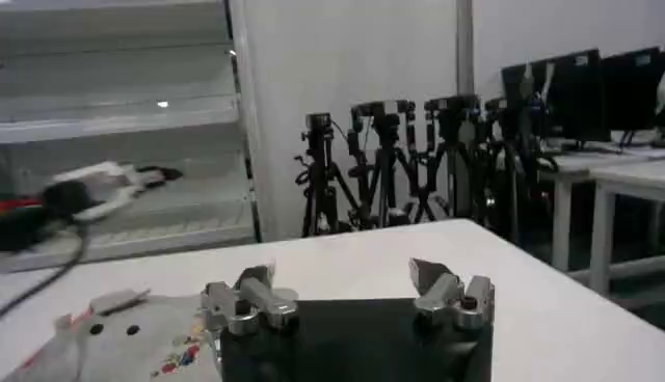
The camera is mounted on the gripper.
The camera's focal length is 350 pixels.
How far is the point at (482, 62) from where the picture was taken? 1.78 m.
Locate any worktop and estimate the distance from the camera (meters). (561, 310), 0.41 m
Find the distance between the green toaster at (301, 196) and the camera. Not in this picture.
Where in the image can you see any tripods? (386, 164)
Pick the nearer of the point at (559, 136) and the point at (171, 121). The point at (171, 121).
